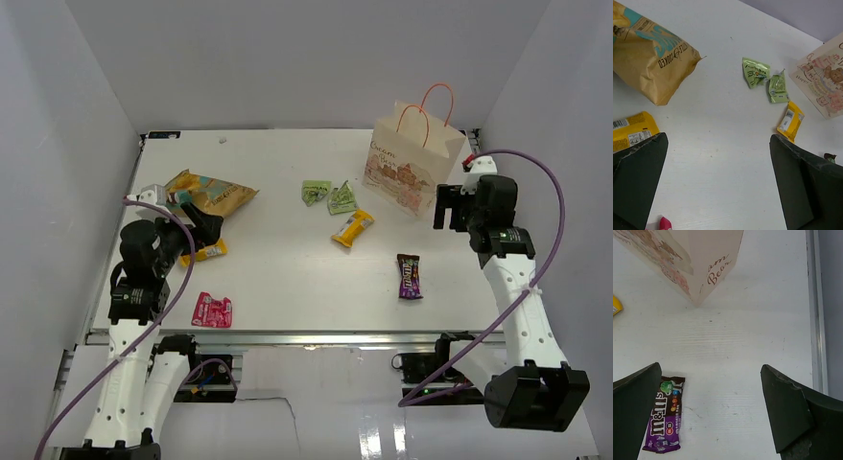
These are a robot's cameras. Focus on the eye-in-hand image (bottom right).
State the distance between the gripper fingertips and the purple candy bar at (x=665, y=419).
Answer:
0.212 m
